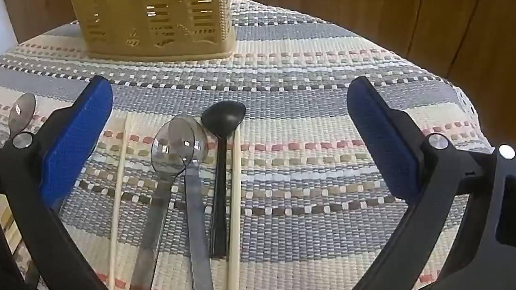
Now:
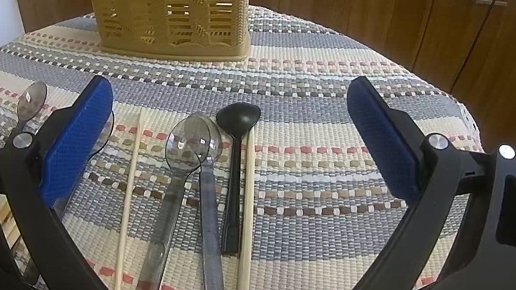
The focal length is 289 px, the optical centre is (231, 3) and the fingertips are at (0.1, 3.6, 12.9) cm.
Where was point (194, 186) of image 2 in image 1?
[180, 189]
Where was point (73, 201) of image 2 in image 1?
[65, 210]
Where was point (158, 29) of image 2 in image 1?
[142, 31]
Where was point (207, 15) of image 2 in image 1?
[188, 13]
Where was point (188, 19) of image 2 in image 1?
[169, 19]
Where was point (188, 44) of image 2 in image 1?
[172, 44]
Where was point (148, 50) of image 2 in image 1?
[134, 52]
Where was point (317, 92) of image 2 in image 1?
[305, 85]
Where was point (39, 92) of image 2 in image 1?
[28, 104]
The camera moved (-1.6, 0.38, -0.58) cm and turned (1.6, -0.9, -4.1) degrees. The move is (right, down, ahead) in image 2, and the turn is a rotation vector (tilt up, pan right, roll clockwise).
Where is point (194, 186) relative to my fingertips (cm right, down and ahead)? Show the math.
Same point in image 1: (180, 189)
Lens distortion: too large to triangulate
Estimated depth ≈ 17.3 cm
Right of the camera ≈ -2.6 cm
Down from the camera ≈ 12.9 cm
Offset = (right, down, depth) - fingertips = (-2.6, 12.9, 17.3) - (0.1, 3.6, 12.9) = (-2.7, 9.3, 4.4) cm
If I closed now, would that point be between the fingertips? no
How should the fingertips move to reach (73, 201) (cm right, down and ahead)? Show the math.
Same point in image 1: (65, 210)
Lens distortion: too large to triangulate
Estimated depth ≈ 14.6 cm
Right of the camera ≈ -11.2 cm
Down from the camera ≈ 14.1 cm
Offset = (right, down, depth) - fingertips = (-11.2, 14.1, 14.6) - (0.1, 3.6, 12.9) = (-11.3, 10.5, 1.7) cm
If I closed now, would that point be between the fingertips? no
